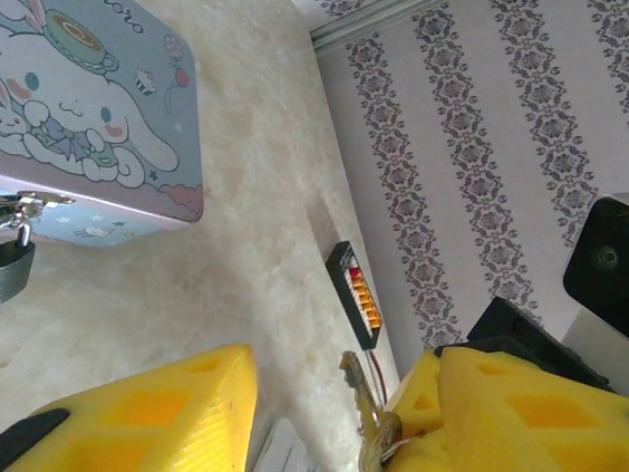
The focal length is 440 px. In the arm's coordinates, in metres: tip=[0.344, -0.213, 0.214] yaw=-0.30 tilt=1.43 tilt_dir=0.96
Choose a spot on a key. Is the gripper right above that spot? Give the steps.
Key: at (368, 405)
Spot straight below the gripper: left of the image
Offset right in the image: about 0.016 m
Offset up in the image: about -0.002 m
Image right, in the arm's axes = (cos(yaw), sin(yaw)) = (cos(-0.30), sin(-0.30)) = (0.955, -0.296)
Image up, in the arm's axes = (-sin(yaw), cos(yaw)) = (0.296, 0.955)
Move = offset right * image right + offset up * image up = 0.016 * (0.955, -0.296) + (-0.002) * (0.296, 0.955) = (0.015, -0.007) m
New position = tip + move = (0.344, -0.213) + (0.015, -0.007) = (0.359, -0.220) m
Distance to move = sqrt(0.015^2 + (-0.007)^2) = 0.017 m
Lined up (within 0.02 m)? 0.017 < 0.02, so yes
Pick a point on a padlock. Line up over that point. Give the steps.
Padlock: at (11, 266)
Spot straight below the gripper: left of the image
Offset right in the image: about -0.002 m
Offset up in the image: about 0.077 m
Image right, in the arm's axes = (cos(yaw), sin(yaw)) = (cos(-0.30), sin(-0.30)) = (0.955, -0.296)
Image up, in the arm's axes = (-sin(yaw), cos(yaw)) = (0.296, 0.955)
Move = offset right * image right + offset up * image up = -0.002 * (0.955, -0.296) + 0.077 * (0.296, 0.955) = (0.021, 0.074) m
New position = tip + move = (0.344, -0.213) + (0.021, 0.074) = (0.365, -0.139) m
Distance to move = sqrt(0.021^2 + 0.074^2) = 0.077 m
Lined up before moving (within 0.02 m)? 0.077 >= 0.02, so no
